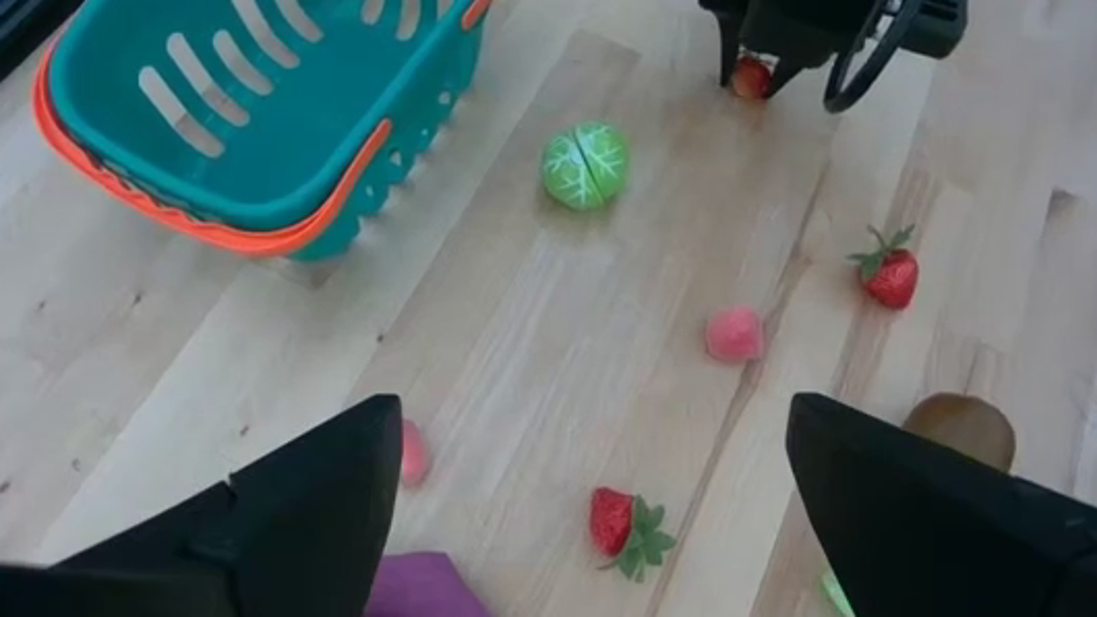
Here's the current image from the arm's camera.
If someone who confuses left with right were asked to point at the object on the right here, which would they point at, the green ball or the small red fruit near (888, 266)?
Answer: the green ball
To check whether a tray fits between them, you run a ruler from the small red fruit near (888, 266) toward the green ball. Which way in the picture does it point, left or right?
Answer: left
